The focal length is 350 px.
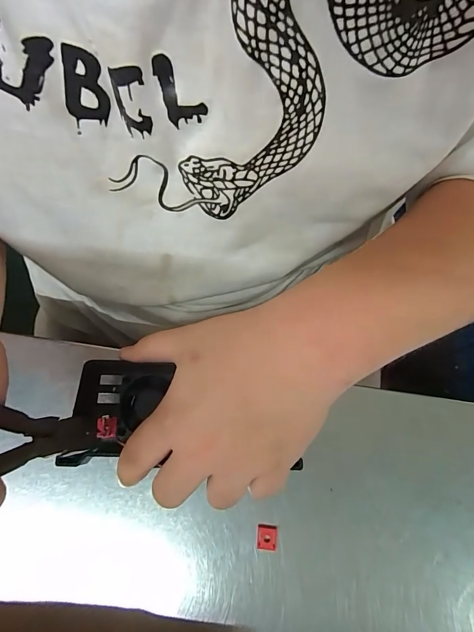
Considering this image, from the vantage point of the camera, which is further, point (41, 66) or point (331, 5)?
point (41, 66)

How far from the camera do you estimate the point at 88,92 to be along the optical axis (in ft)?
0.57

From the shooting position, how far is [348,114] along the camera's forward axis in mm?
168

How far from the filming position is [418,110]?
16.7cm

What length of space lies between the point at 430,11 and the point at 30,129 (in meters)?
0.19

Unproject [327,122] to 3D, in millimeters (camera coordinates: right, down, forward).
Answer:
(44, -95, 170)

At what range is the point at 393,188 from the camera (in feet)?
0.70

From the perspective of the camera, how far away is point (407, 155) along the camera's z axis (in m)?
0.19

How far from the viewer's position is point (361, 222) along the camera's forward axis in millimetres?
236

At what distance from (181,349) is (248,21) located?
0.16 metres

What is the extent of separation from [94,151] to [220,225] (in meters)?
0.09

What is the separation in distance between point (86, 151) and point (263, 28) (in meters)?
0.11

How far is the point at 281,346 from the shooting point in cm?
18.2

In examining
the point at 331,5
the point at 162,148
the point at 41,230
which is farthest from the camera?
the point at 41,230

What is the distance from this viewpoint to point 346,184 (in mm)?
205

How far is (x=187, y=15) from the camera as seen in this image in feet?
0.46

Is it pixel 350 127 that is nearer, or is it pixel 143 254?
pixel 350 127

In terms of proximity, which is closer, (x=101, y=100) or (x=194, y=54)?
(x=194, y=54)

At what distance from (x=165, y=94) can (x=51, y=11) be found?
52 mm

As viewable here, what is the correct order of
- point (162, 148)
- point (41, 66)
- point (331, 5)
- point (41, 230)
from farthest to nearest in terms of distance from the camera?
point (41, 230)
point (162, 148)
point (41, 66)
point (331, 5)

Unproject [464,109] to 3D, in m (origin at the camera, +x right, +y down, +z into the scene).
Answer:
(0.104, -0.095, 0.160)

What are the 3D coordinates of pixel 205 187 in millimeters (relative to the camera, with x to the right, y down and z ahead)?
(-19, -79, 213)

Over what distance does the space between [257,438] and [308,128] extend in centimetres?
15.6
